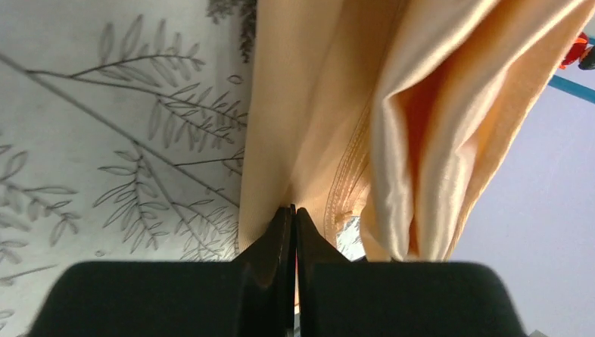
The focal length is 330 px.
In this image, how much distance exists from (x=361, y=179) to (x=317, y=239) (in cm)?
6.6

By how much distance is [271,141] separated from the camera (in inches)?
4.35

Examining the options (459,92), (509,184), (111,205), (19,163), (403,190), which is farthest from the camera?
(509,184)

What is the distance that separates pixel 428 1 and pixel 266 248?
85 millimetres

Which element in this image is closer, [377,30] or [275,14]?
[275,14]

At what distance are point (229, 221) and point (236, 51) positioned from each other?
0.221 feet

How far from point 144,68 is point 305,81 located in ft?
0.169

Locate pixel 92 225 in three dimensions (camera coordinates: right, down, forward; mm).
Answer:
(-51, 14, 80)

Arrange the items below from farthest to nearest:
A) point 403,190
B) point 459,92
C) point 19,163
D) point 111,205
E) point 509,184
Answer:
point 509,184 > point 403,190 > point 459,92 > point 111,205 > point 19,163

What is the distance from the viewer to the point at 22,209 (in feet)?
0.215

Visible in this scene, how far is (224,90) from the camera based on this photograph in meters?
0.087

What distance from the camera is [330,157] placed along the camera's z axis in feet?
0.456

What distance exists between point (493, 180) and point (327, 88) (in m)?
0.765

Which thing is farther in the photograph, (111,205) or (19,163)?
(111,205)

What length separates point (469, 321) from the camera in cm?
3.0

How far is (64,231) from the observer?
0.248 ft

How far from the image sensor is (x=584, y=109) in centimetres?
65.4

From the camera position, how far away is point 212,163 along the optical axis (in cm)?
10.0

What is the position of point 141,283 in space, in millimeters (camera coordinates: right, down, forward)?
(-16, 12, 33)

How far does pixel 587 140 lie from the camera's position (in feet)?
2.141

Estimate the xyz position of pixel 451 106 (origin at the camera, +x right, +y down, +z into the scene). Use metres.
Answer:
(0.050, -0.020, 0.106)

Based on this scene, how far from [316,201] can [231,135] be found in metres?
0.065

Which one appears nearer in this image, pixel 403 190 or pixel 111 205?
pixel 111 205
